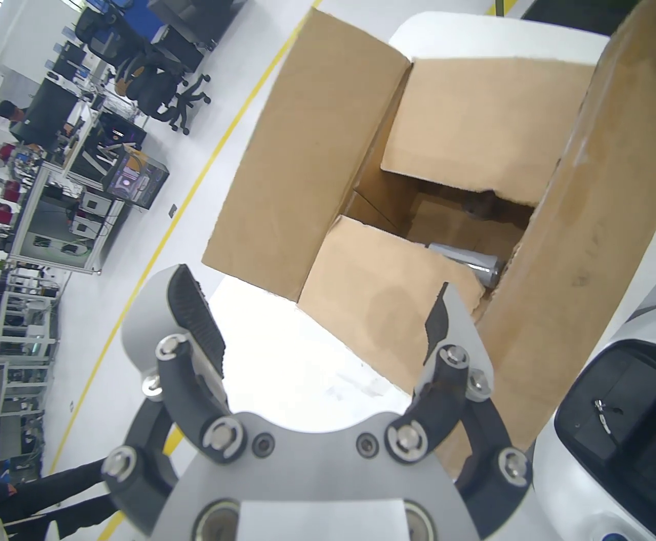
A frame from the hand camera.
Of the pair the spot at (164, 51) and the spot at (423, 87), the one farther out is the spot at (164, 51).
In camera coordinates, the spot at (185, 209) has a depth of 2.07 m.
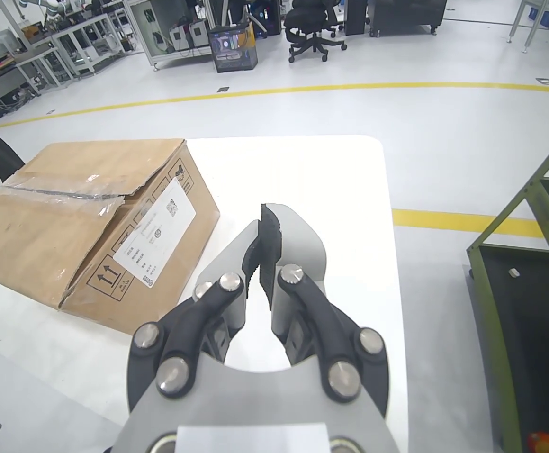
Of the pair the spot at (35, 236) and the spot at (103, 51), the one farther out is the spot at (103, 51).
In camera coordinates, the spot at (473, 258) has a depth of 0.81 m.
